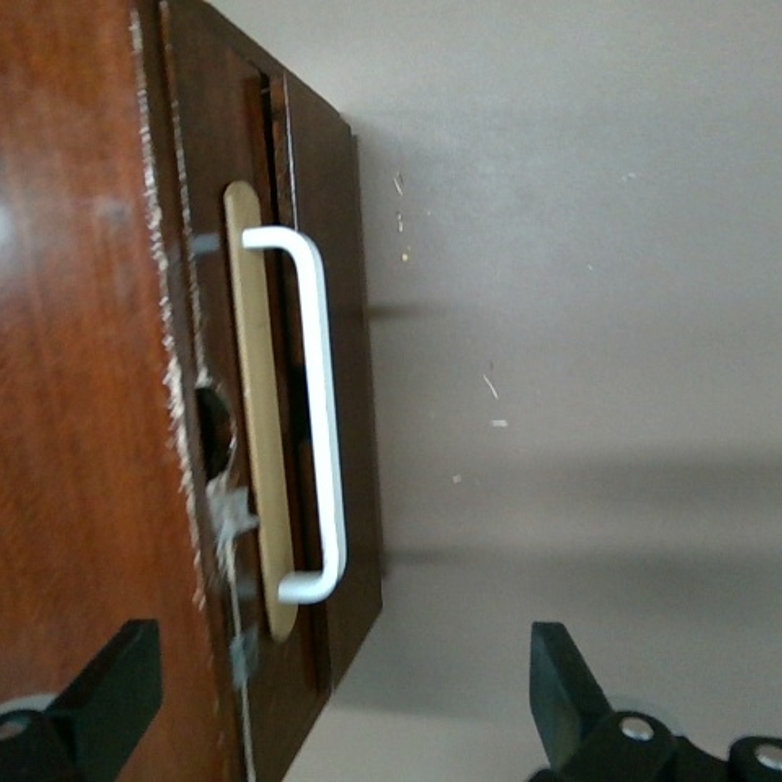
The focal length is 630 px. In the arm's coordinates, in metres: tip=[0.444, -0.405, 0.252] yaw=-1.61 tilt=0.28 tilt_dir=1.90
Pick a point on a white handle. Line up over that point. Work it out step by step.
White handle: at (300, 587)
Where the gripper would land: (475, 419)
Gap right in the picture ≈ -0.056 m
Gap up in the picture ≈ -0.042 m
Picture right, in the arm's axes = (cos(yaw), sin(yaw)) = (cos(-1.61), sin(-1.61)) = (-0.039, -0.999)
Picture up, in the arm's axes = (-sin(yaw), cos(yaw)) = (0.999, -0.039)
Move = gap right × picture right + gap up × picture up = -0.056 × (-0.039, -0.999) + (-0.042) × (0.999, -0.039) = (-0.040, 0.058) m
New position = tip + move = (0.444, -0.405) + (-0.040, 0.058) = (0.404, -0.347) m
Length of the move = √((-0.040)² + 0.058²) = 0.070 m
Already lined up (within 0.02 m)? 0.070 ≥ 0.02, so no
